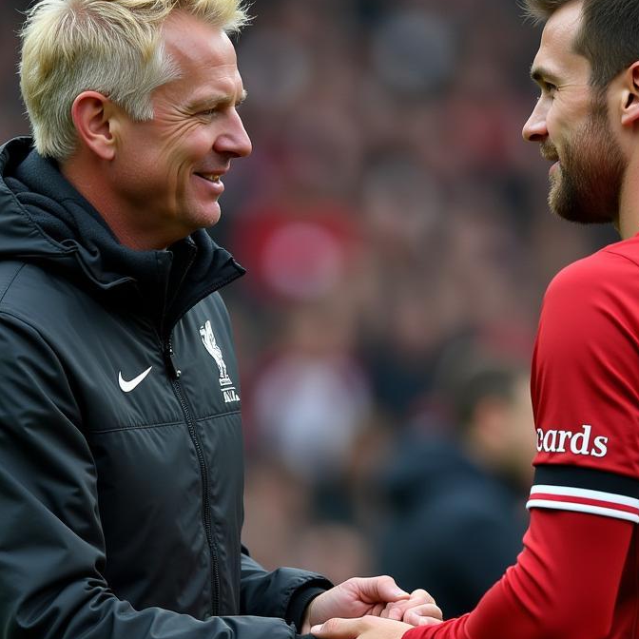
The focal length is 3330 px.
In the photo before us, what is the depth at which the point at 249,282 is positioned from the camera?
2051cm

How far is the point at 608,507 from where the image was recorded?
207 inches

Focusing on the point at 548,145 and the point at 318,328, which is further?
the point at 318,328

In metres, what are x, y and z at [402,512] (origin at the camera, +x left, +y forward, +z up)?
(-0.31, 12.32, -0.71)

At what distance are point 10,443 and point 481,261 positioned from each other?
1767 centimetres

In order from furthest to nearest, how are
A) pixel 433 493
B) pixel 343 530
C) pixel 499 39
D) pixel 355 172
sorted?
1. pixel 499 39
2. pixel 355 172
3. pixel 343 530
4. pixel 433 493

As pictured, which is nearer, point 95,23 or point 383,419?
point 95,23

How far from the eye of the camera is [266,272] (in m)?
20.7

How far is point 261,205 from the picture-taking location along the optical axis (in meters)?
21.1

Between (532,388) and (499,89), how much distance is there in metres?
20.9

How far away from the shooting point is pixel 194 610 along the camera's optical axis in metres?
6.19

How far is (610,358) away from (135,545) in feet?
3.62

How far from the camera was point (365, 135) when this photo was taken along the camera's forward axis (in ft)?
78.4

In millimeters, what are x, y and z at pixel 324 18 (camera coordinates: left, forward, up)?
(-39, 24967, 2255)

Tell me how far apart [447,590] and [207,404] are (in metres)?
5.27

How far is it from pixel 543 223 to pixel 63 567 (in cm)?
1984

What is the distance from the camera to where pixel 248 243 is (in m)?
20.5

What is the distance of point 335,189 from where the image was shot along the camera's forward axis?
22340 mm

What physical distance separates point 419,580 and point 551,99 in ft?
19.0

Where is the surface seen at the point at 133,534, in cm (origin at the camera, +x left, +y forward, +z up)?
(33, 598, -39)

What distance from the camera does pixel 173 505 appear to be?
19.9 feet

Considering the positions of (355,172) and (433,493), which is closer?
(433,493)

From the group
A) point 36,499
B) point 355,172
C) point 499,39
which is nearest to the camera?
point 36,499
